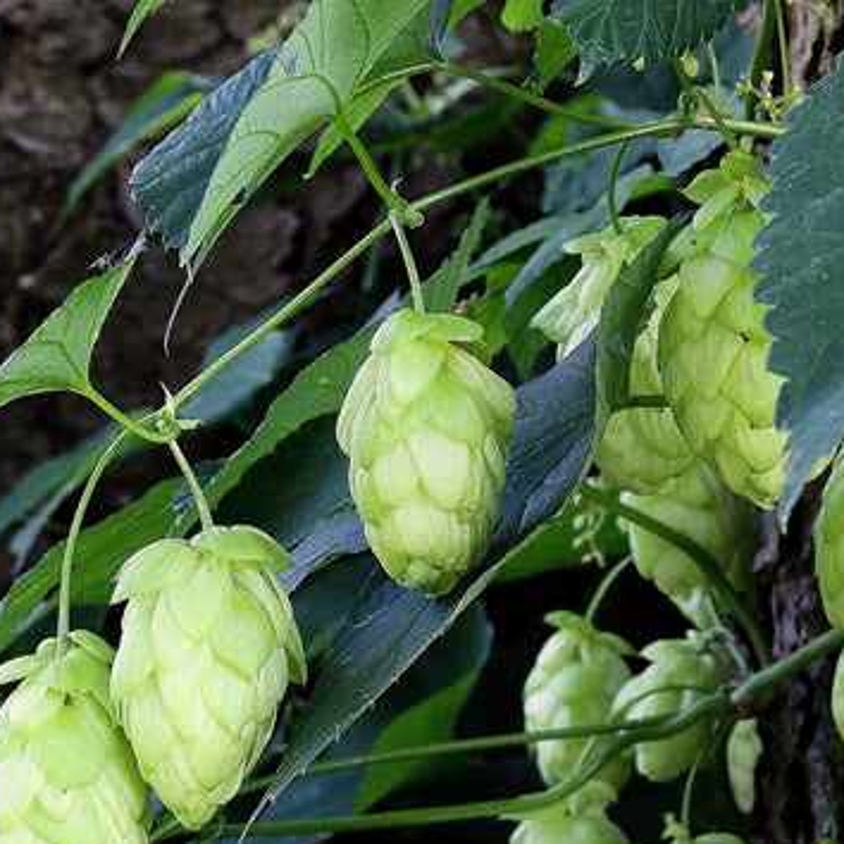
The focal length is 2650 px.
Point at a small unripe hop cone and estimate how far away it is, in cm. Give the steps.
Location: (427, 449)
Opposite edges: (423, 313), (430, 594)
Apparent size = sqrt((430 - 423)^2 + (594 - 313)^2) = 281 px
Actual size ≈ 3.4 cm
Depth = focal length * actual size / apparent size = 2650 * 3.4 / 281 = 32.1 cm
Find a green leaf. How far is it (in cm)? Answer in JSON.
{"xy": [10, 380], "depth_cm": 32.5}
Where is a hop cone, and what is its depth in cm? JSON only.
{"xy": [58, 818], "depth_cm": 32.1}
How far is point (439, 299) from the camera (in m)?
0.37
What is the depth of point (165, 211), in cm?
35.3
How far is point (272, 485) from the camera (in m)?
0.40
